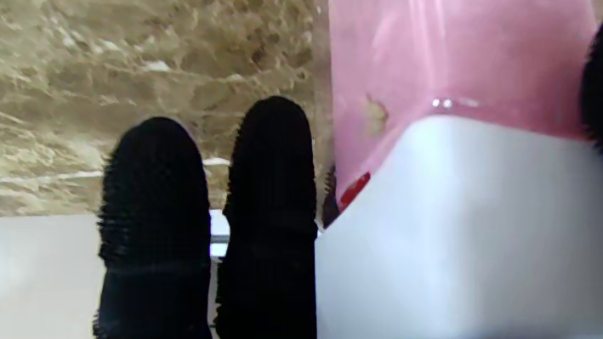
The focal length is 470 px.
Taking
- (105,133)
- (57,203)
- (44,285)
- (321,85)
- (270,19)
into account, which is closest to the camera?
(270,19)

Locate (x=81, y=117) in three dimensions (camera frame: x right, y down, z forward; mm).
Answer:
(-112, -26, 266)

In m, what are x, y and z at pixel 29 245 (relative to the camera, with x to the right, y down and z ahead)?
(-0.240, 0.070, 0.455)

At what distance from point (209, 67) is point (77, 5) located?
5.3 centimetres

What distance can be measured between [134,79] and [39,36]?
0.039 m

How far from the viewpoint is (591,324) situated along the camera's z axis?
0.176 ft

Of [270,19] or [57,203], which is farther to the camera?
[57,203]

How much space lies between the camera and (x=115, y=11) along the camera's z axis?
0.652 ft

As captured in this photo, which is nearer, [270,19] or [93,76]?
[270,19]

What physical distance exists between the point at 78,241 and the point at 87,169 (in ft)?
0.527

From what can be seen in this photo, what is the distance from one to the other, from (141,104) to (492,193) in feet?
0.735

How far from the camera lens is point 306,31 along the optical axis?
0.659 feet

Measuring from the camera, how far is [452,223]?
0.188ft

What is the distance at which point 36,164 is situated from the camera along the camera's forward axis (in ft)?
1.034

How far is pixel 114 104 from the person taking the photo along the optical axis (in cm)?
25.3

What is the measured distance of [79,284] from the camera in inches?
16.90

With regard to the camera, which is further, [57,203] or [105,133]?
[57,203]

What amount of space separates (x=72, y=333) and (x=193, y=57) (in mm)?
298

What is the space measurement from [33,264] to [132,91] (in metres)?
0.281

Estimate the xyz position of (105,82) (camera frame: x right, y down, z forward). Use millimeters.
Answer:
(-90, -40, 240)

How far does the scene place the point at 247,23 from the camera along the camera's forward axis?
0.200 metres

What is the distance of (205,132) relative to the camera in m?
0.274

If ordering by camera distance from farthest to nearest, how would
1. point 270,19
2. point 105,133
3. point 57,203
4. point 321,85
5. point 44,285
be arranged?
point 44,285, point 57,203, point 105,133, point 321,85, point 270,19
